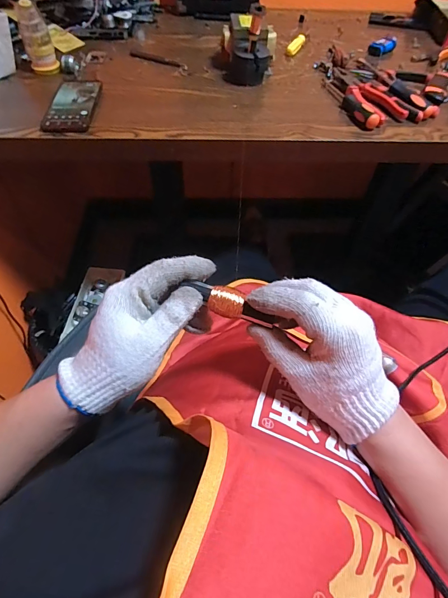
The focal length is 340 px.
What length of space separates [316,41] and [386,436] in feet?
2.768

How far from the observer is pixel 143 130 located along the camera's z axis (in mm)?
551

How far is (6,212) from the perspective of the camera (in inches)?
31.71

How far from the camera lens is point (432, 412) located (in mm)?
435

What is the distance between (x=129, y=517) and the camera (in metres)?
0.200

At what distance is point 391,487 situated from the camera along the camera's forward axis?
291mm

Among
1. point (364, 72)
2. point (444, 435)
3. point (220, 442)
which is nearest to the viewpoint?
point (220, 442)

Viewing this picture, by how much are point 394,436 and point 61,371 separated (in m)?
0.286

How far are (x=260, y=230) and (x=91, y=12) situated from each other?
0.775m

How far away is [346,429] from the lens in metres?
0.288

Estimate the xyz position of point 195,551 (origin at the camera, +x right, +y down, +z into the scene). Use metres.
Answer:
(-0.013, 0.114, 0.156)

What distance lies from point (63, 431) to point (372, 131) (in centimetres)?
62.1

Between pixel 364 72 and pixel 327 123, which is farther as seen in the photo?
pixel 364 72

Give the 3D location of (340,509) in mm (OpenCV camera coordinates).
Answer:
(70, 127, 208)

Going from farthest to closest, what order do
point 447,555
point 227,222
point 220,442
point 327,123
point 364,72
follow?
1. point 227,222
2. point 364,72
3. point 327,123
4. point 447,555
5. point 220,442

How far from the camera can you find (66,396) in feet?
0.950

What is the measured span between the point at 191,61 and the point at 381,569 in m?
0.823

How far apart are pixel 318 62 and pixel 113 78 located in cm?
41.1

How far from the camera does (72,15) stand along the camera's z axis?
777 millimetres

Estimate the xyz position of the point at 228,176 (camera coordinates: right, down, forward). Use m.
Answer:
(0.016, -0.472, 1.327)

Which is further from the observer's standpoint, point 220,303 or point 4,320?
point 4,320

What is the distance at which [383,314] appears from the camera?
548 mm
